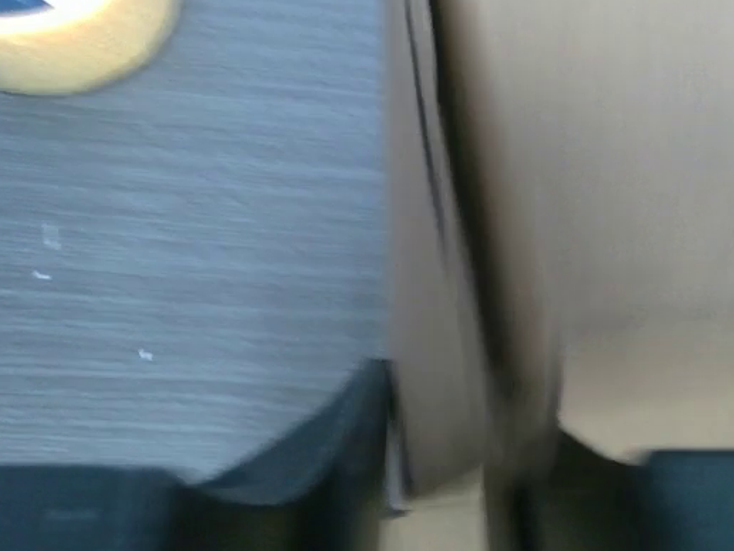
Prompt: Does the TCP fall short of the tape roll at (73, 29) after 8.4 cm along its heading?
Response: yep

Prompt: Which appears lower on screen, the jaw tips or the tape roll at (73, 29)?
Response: the jaw tips

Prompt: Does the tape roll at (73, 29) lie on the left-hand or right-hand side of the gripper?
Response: left

